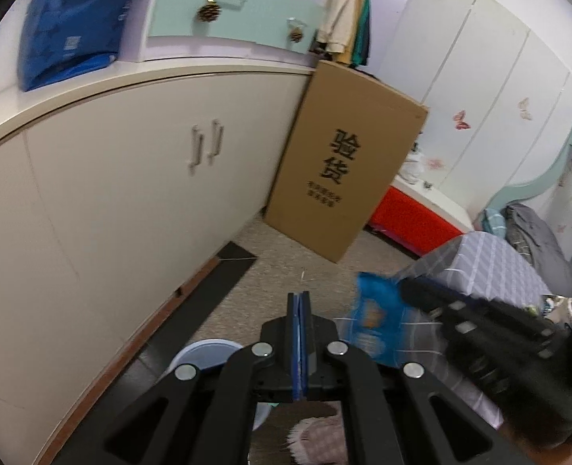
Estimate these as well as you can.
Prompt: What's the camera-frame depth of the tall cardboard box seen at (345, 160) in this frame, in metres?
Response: 0.916

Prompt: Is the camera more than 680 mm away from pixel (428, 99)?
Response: Yep.

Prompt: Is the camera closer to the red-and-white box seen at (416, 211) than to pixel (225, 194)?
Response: Nope.

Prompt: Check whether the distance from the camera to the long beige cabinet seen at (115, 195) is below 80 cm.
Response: Yep.

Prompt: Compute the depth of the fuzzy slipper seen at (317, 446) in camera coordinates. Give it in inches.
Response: 11.1

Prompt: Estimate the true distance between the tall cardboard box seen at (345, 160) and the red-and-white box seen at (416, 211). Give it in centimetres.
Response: 62.0

